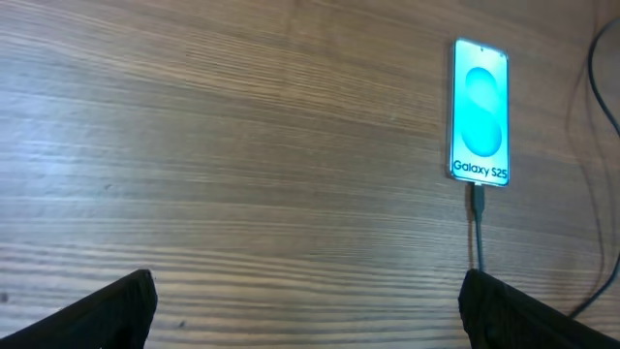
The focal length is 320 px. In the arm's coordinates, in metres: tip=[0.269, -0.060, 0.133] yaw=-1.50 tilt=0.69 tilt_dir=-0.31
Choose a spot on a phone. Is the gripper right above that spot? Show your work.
Phone: at (479, 165)
Going straight down, the gripper lands at: (250, 253)
Gap right in the picture ≈ 0.211 m
Gap up in the picture ≈ 0.080 m
Picture right, in the arm's axes = (cos(yaw), sin(yaw)) = (cos(-1.50), sin(-1.50)) = (0.071, -0.997)
Picture up, in the arm's axes = (-sin(yaw), cos(yaw)) = (0.997, 0.071)
Move = gap right * picture right + gap up * picture up = 0.211 * (0.071, -0.997) + 0.080 * (0.997, 0.071) = (0.095, -0.205) m
Goal = tip + move = (0.269, -0.060) + (0.095, -0.205) = (0.364, -0.265) m
Length of the move = sqrt(0.095^2 + (-0.205)^2) = 0.226 m
Lined up (within 0.02 m)? 0.226 >= 0.02, so no
